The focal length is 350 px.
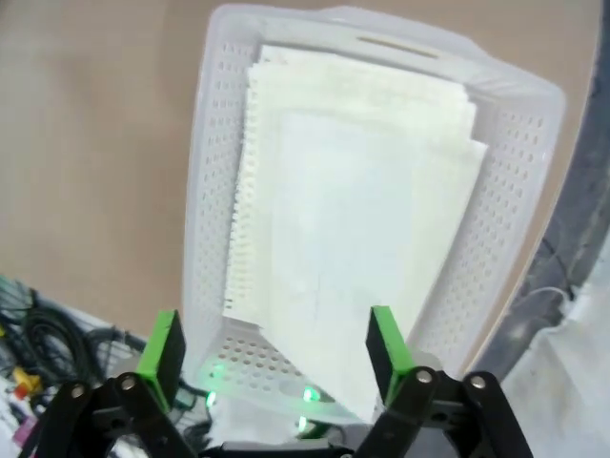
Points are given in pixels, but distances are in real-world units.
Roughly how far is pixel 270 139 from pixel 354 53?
0.088 meters

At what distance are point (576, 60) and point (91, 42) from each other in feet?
1.392

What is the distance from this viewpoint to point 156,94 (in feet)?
0.827

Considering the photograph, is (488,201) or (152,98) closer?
(488,201)

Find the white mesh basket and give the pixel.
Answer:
(214, 191)

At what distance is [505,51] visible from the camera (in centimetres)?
20.9

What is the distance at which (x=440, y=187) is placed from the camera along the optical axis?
0.255m

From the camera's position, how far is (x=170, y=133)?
0.866 ft

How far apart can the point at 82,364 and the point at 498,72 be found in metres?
0.783

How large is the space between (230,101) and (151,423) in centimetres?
19.9

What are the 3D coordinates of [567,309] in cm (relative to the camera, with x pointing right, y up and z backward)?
(108.9, -30.0, -113.1)

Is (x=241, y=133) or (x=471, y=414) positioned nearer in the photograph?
(x=471, y=414)

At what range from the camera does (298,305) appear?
307mm

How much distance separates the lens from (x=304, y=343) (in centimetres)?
32.3

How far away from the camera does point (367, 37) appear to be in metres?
0.171

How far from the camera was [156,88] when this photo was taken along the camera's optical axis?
0.250m

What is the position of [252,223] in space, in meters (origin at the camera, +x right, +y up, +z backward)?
(-0.043, 0.011, -0.276)

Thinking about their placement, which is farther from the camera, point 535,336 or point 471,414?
point 535,336
